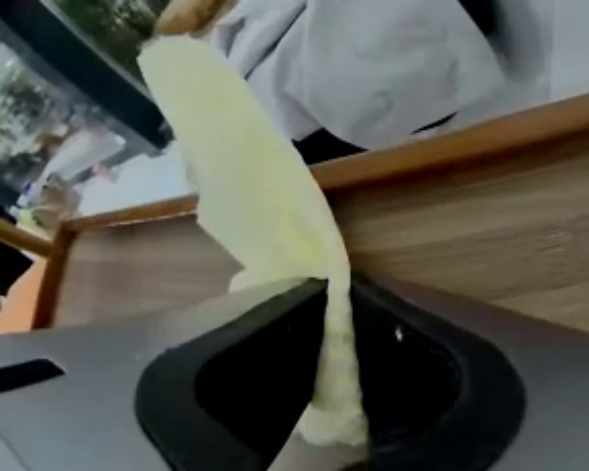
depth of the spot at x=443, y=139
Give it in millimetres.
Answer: about 95 millimetres
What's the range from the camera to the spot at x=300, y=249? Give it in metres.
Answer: about 0.128 metres
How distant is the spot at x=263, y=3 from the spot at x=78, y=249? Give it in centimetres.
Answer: about 41.5 centimetres
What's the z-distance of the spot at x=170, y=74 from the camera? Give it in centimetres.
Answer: about 12.2 centimetres
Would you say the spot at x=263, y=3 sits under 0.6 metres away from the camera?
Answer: yes
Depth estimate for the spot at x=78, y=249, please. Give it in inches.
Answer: about 10.9 inches
